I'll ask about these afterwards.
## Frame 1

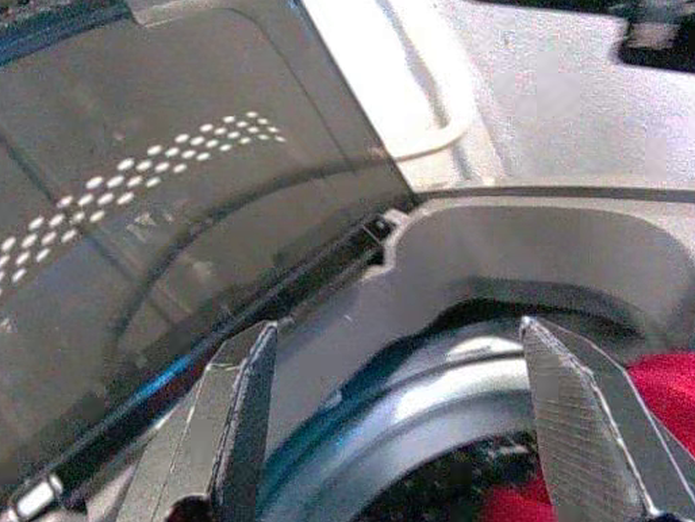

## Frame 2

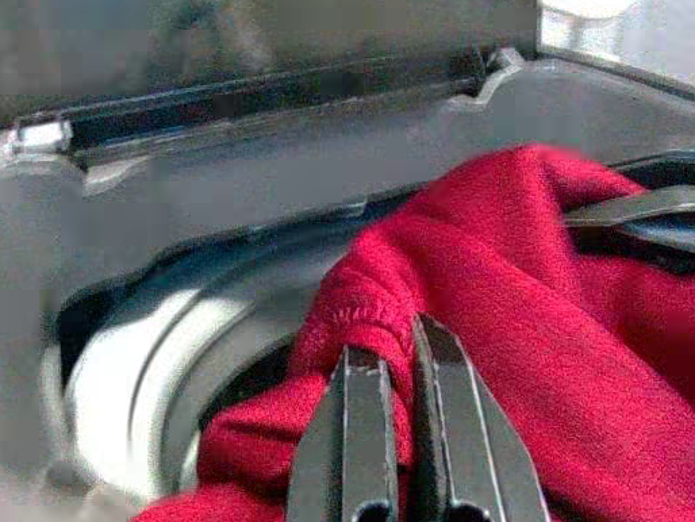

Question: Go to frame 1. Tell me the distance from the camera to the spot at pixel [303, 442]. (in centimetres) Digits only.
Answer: 46.9

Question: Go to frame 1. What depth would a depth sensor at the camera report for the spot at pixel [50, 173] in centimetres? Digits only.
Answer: 37.3

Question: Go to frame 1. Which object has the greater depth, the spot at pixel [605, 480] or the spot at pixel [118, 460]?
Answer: spot at pixel [118, 460]

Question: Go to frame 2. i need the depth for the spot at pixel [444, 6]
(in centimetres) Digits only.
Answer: 41.7

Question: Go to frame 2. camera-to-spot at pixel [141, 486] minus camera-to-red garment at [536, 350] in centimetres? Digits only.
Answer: 18.6

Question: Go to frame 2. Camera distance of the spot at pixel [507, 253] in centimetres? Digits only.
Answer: 13.1

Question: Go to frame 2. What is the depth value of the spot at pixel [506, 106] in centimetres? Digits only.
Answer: 42.6

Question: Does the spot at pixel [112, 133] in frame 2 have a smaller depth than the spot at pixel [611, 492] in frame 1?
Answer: no

